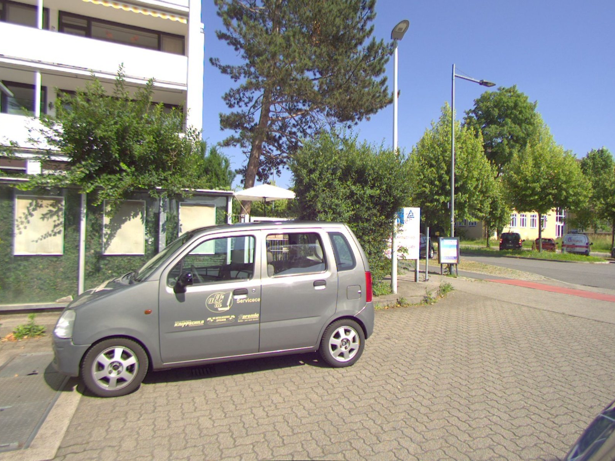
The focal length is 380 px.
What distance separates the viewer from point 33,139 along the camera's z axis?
18.8 feet

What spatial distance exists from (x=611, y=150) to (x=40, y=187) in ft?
202

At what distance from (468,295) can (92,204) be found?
7.82 metres

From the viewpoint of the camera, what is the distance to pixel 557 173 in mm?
23505

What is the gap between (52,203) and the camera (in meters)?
5.79

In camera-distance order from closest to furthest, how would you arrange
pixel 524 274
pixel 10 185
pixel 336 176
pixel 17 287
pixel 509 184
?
1. pixel 10 185
2. pixel 17 287
3. pixel 336 176
4. pixel 524 274
5. pixel 509 184

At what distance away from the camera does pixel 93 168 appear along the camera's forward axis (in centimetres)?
564

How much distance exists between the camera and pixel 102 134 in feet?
18.0

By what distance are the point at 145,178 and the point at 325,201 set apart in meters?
3.16

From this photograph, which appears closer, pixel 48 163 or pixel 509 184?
pixel 48 163

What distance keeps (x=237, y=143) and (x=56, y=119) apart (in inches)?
315

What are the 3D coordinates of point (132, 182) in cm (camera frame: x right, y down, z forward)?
(-268, -71, 581)

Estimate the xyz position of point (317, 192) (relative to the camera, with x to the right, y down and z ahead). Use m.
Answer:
(0.19, -0.68, 7.04)

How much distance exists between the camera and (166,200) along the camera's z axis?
20.9ft

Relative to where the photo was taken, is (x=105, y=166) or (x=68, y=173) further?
(x=105, y=166)

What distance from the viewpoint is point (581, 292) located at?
34.0ft

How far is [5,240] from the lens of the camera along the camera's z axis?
5.62m

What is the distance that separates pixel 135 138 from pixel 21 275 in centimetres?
261

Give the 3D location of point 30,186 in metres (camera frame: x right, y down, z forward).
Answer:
(-3.94, -0.60, 5.38)

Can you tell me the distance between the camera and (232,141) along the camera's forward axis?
13.1 meters

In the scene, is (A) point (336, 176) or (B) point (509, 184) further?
(B) point (509, 184)

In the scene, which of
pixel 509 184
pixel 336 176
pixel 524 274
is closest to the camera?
pixel 336 176

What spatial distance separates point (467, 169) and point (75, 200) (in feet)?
63.4
